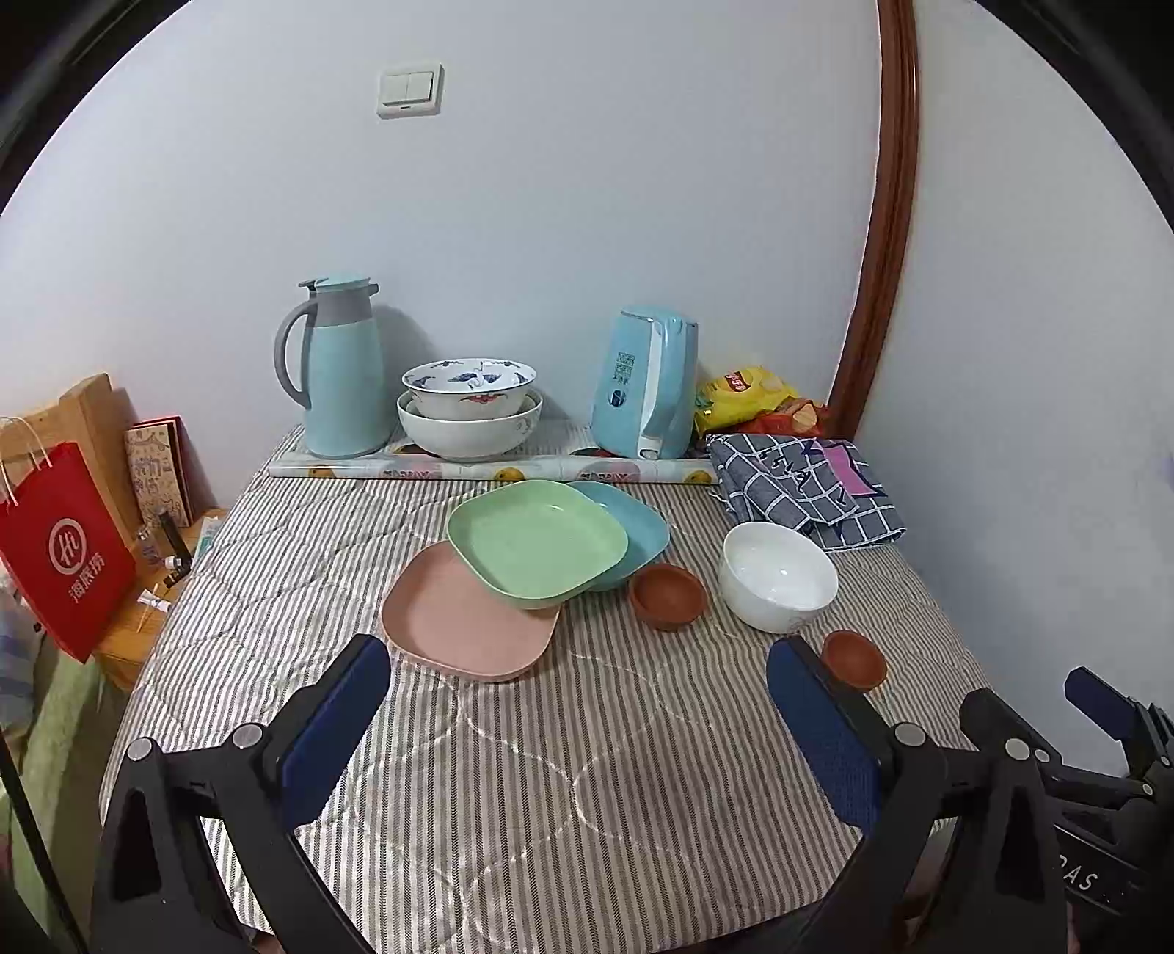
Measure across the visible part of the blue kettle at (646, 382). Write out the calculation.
Real size ≈ 13.6 cm
Endpoints: (599, 376), (697, 389)
Size in the image = sqrt((697 - 599)^2 + (389 - 376)^2) = 99 px
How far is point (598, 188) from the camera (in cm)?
53.3
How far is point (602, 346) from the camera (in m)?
0.675
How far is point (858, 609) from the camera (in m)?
0.430
